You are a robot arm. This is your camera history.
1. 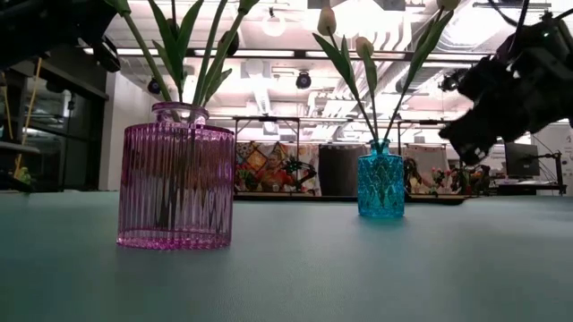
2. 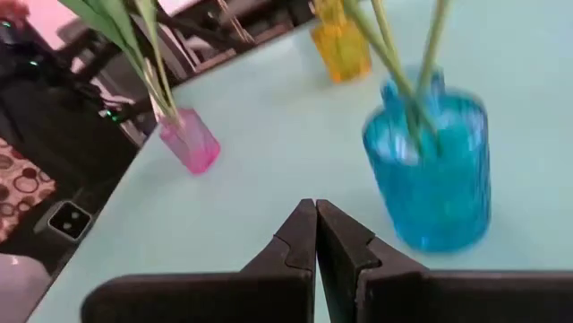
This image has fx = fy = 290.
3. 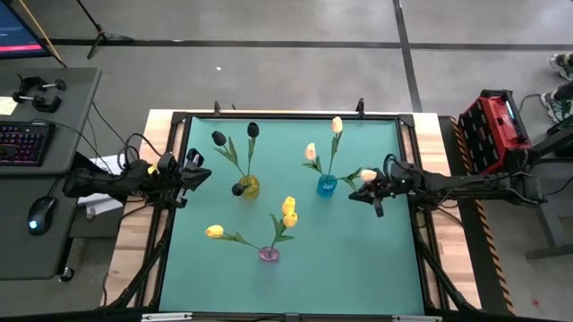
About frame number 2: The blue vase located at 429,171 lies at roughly 146 millimetres from the camera.
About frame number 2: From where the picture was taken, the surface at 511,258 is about 173 millimetres away.
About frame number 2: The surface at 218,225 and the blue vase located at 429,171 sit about 224 millimetres from each other.
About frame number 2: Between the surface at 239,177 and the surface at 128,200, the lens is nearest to the surface at 239,177.
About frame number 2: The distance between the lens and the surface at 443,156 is 142 millimetres.
